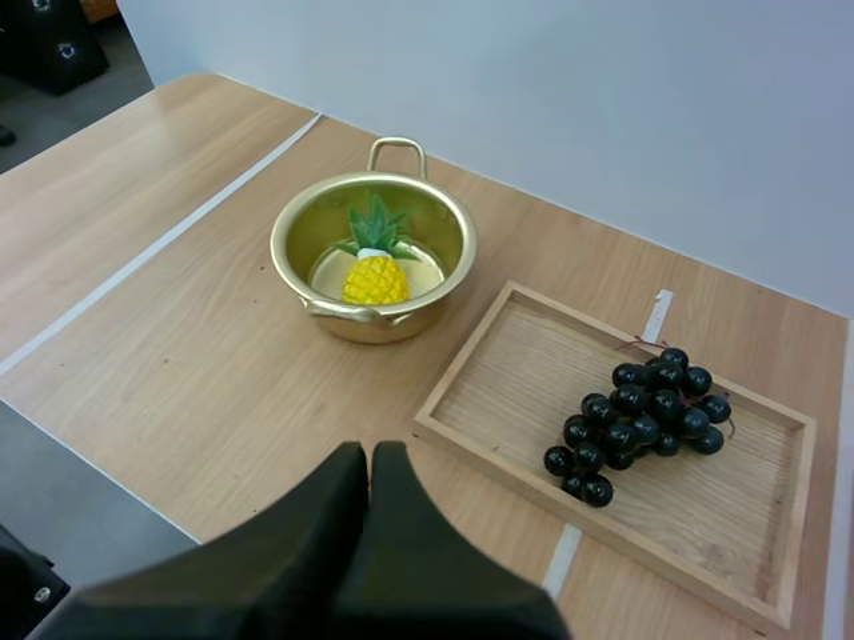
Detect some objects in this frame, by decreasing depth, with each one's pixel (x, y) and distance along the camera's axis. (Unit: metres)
gold metal pot: [443, 234]; 0.466 m
yellow toy pineapple: [376, 278]; 0.408 m
wooden tray: [726, 527]; 0.350 m
black grape bunch: [663, 406]; 0.348 m

